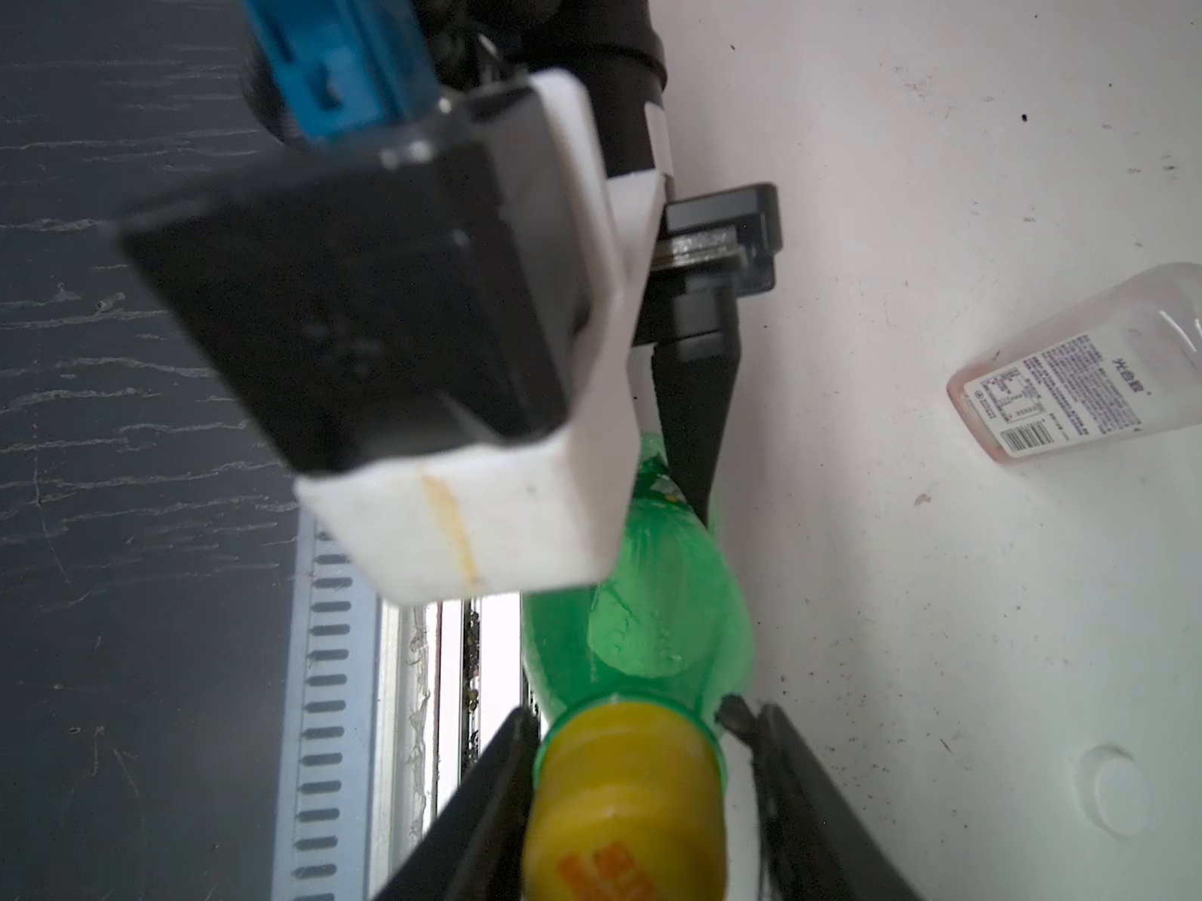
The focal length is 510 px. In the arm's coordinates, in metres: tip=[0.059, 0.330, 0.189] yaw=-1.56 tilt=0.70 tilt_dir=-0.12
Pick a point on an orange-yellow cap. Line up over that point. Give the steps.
Orange-yellow cap: pixel (628, 818)
Going straight down, the gripper lands at: (650, 732)
Gap right in the picture ≈ -0.006 m
Gap up in the picture ≈ -0.002 m
Picture right, in the arm's axes = (cos(yaw), sin(yaw)) = (cos(-1.56), sin(-1.56)) = (0.011, -1.000)
Picture up, in the arm's axes = (-sin(yaw), cos(yaw)) = (1.000, 0.011)
Move = gap right * picture right + gap up * picture up = -0.006 * (0.011, -1.000) + (-0.002) * (1.000, 0.011) = (-0.002, 0.006) m
Target = tip + move = (0.059, 0.330) + (-0.002, 0.006) = (0.057, 0.336) m
Distance to move = sqrt((-0.002)^2 + 0.006^2) = 0.006 m
Already lined up (within 0.02 m)? 0.006 < 0.02, so yes
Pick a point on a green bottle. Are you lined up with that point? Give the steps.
Green bottle: pixel (647, 755)
Going straight down, the gripper lands at: (650, 732)
Gap right in the picture ≈ -0.003 m
Gap up in the picture ≈ 0.004 m
Picture right, in the arm's axes = (cos(yaw), sin(yaw)) = (cos(-1.56), sin(-1.56)) = (0.011, -1.000)
Picture up, in the arm's axes = (-sin(yaw), cos(yaw)) = (1.000, 0.011)
Move = gap right * picture right + gap up * picture up = -0.003 * (0.011, -1.000) + 0.004 * (1.000, 0.011) = (0.004, 0.003) m
Target = tip + move = (0.059, 0.330) + (0.004, 0.003) = (0.063, 0.333) m
Distance to move = sqrt(0.004^2 + 0.003^2) = 0.005 m
Lined up (within 0.02 m)? 0.005 < 0.02, so yes
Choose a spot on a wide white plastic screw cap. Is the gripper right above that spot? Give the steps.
Wide white plastic screw cap: pixel (1113, 793)
Going straight down, the gripper lands at: (650, 732)
Gap right in the picture ≈ 0.297 m
Gap up in the picture ≈ -0.089 m
Picture right, in the arm's axes = (cos(yaw), sin(yaw)) = (cos(-1.56), sin(-1.56)) = (0.011, -1.000)
Picture up, in the arm's axes = (-sin(yaw), cos(yaw)) = (1.000, 0.011)
Move = gap right * picture right + gap up * picture up = 0.297 * (0.011, -1.000) + (-0.089) * (1.000, 0.011) = (-0.086, -0.298) m
Target = tip + move = (0.059, 0.330) + (-0.086, -0.298) = (-0.027, 0.032) m
Distance to move = sqrt((-0.086)^2 + (-0.298)^2) = 0.310 m
Lined up (within 0.02 m)? 0.310 >= 0.02, so no
